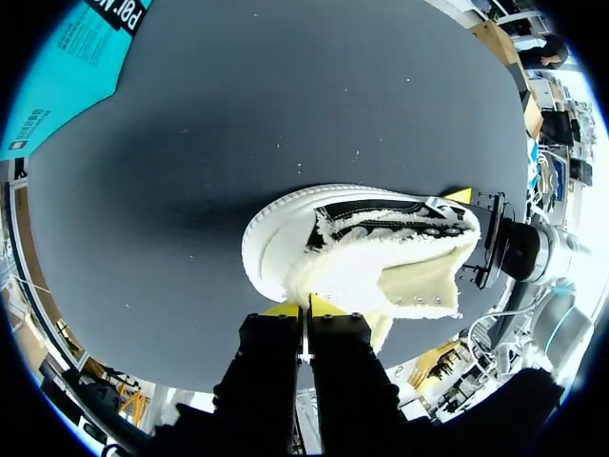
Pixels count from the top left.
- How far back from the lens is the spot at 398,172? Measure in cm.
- 19 centimeters
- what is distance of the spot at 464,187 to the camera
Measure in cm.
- 22 centimeters
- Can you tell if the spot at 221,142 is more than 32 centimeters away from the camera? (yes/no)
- no
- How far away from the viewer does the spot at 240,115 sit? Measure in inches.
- 6 inches
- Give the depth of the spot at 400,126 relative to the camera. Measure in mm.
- 178 millimeters
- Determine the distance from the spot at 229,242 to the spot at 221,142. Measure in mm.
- 91 millimeters
